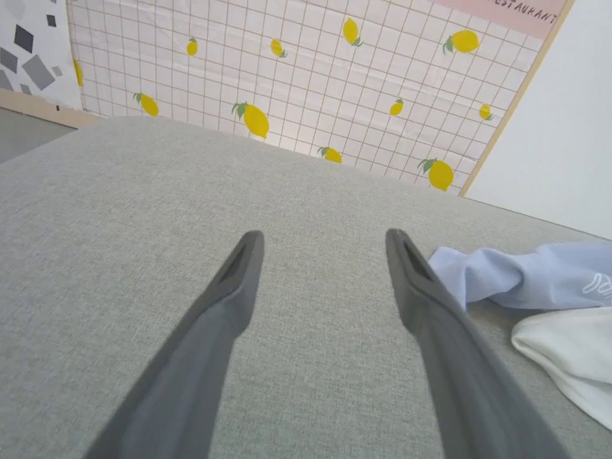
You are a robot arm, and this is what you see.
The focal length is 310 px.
Operator: Find out if the point at (477, 51) is farther than 400 mm from the camera
Robot: Yep
Operator: Find out if the point at (447, 359) is farther than 130 mm from the camera
Robot: Nope
Operator: Find out if the point at (319, 350) is farther than 130 mm from the camera
Robot: Yep
Operator: Find out if the point at (482, 183) is farther than 500 mm from the camera
Robot: Yep
Operator: Find out if the point at (105, 153) is farther than 620 mm from the camera
Robot: Nope
Operator: Find out if the point at (224, 308) is farther than 40 mm from the camera
Robot: Yep
